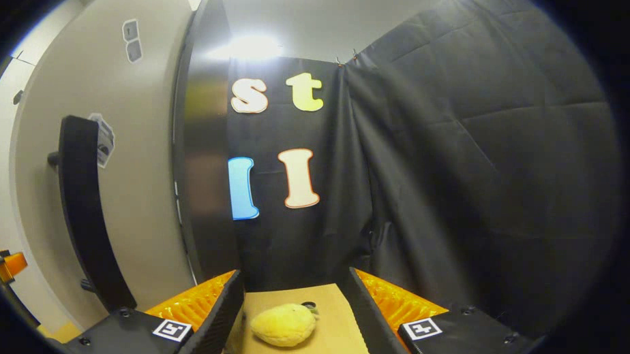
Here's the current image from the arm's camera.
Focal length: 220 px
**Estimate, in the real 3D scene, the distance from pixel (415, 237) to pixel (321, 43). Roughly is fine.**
156 centimeters

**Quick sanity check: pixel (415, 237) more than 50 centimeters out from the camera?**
yes

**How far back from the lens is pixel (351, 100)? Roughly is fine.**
127 centimeters

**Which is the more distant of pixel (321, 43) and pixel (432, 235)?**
pixel (321, 43)

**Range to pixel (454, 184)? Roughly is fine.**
62 centimeters

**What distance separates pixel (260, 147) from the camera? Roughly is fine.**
102 centimeters

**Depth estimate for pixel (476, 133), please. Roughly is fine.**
52 centimeters

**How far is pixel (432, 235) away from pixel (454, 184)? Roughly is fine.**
22 centimeters

